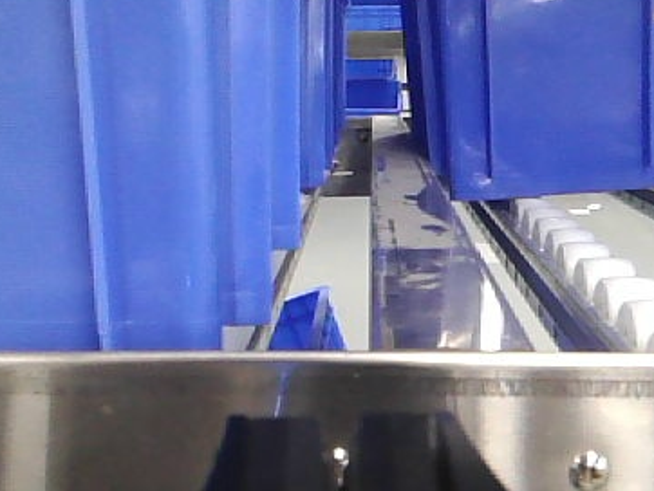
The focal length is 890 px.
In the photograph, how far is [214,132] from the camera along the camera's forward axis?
22.0cm

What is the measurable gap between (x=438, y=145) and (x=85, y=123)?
43.5 cm

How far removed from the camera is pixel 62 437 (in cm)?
22.1

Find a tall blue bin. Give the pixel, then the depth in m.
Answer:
(29,82), 0.207 m

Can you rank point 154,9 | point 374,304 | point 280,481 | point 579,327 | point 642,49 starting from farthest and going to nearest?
point 642,49 > point 579,327 > point 374,304 > point 154,9 > point 280,481

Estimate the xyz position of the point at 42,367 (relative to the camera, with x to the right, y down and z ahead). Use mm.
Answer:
(-70, 30, 222)

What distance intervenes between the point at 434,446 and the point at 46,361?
5.61 inches

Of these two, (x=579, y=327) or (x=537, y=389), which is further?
(x=579, y=327)

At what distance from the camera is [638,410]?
21.0 cm

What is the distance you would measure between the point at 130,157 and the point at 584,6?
43.2 centimetres

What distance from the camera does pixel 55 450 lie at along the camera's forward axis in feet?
0.726

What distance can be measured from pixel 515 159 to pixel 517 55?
2.69 inches

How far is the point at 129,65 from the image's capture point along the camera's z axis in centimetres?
20.8

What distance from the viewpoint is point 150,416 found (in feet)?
0.729

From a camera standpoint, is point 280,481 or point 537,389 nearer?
point 280,481

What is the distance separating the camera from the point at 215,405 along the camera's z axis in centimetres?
22.4

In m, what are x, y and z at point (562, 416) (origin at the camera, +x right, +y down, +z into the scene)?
(0.056, 0.040, 0.212)

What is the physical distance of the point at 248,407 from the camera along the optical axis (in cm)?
22.0
